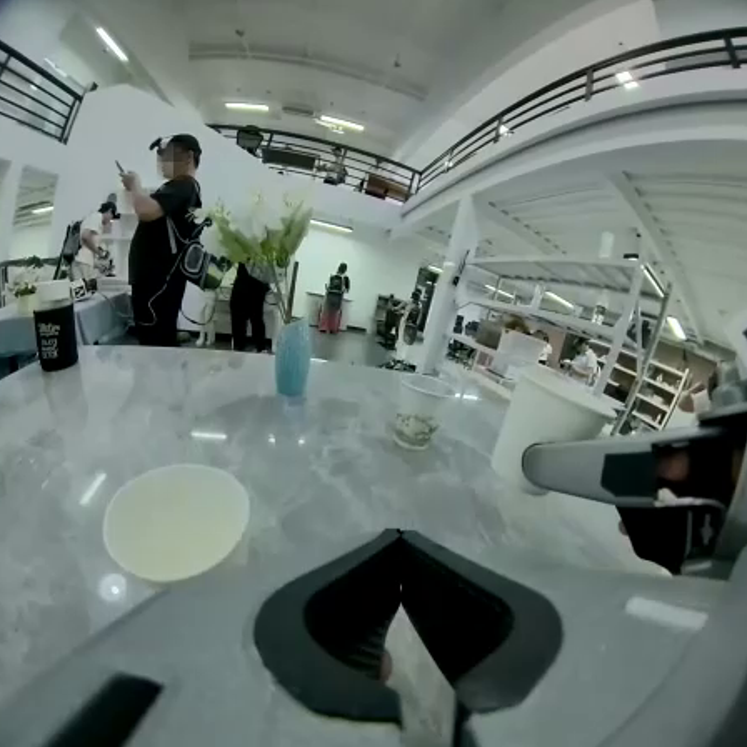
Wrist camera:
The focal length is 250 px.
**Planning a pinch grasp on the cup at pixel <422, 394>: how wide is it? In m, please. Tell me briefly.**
The width across the cup at pixel <422, 394> works out to 0.052 metres.

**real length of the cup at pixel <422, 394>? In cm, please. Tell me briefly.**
Along its longest axis, the cup at pixel <422, 394> measures 9.5 centimetres.

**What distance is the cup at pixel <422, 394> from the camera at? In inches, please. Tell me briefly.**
The depth of the cup at pixel <422, 394> is 11.8 inches.

